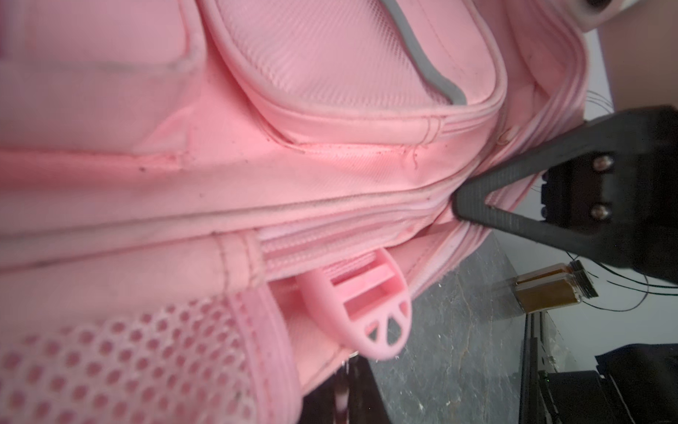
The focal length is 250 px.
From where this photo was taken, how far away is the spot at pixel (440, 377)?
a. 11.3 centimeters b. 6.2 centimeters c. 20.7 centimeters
c
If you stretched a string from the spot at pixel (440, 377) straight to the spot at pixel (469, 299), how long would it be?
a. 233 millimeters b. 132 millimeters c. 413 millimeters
b
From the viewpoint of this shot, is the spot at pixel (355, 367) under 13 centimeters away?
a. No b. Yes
b
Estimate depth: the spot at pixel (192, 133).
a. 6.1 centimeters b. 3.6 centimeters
a
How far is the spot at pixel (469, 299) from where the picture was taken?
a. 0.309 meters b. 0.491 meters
a
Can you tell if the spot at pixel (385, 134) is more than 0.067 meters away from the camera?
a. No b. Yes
b
